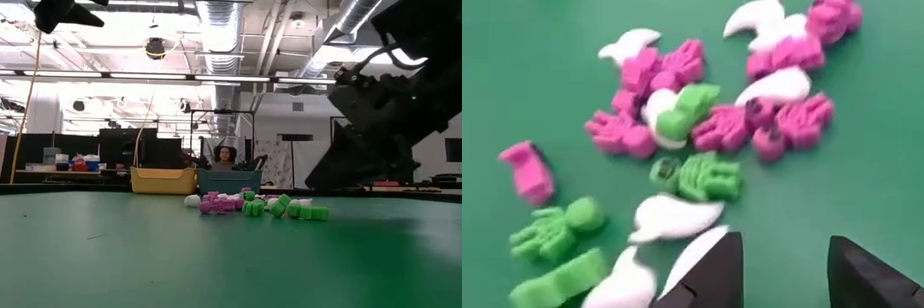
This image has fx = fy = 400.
What's the planar correction from the current tool axis to the white trinket at pixel (x=685, y=255)?
Slide 3.4 cm to the left and 1.8 cm down.
In gripper-forward terms, how far away is the white trinket at pixel (x=685, y=255) from the tips?
2.9 cm forward.
